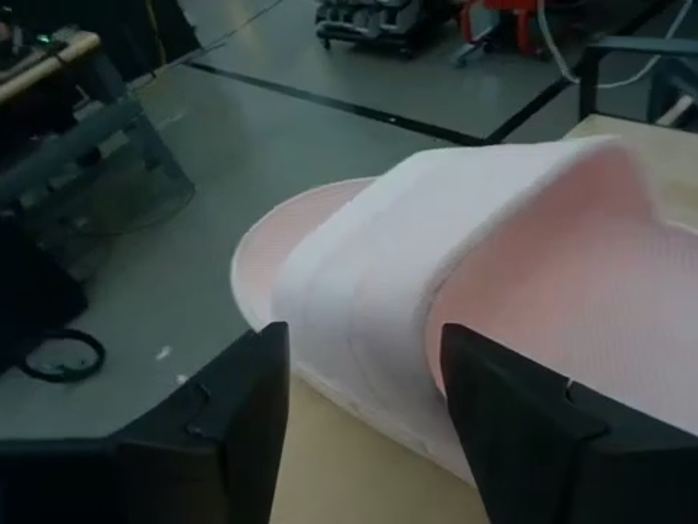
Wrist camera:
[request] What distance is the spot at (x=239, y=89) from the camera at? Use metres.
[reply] 3.260
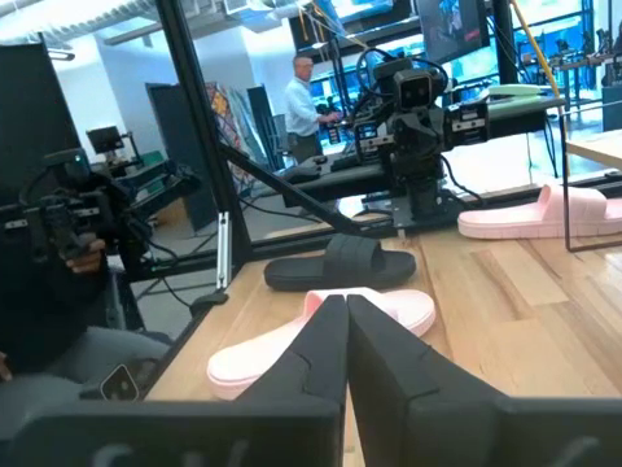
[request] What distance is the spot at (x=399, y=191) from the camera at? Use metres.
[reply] 0.878
